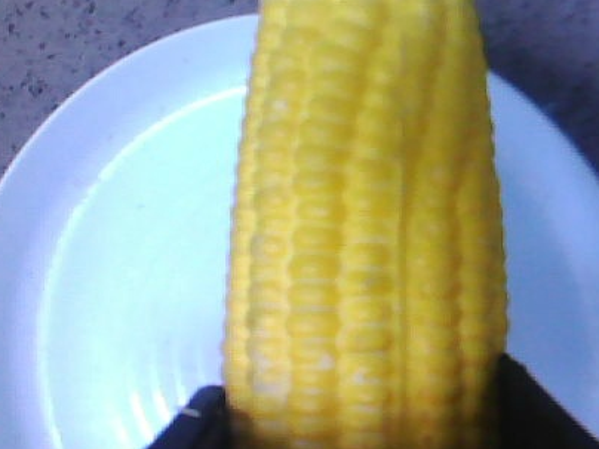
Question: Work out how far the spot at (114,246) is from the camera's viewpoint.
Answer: about 222mm

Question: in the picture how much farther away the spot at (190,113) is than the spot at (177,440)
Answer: about 122mm

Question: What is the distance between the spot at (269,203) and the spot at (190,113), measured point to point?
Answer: about 116mm

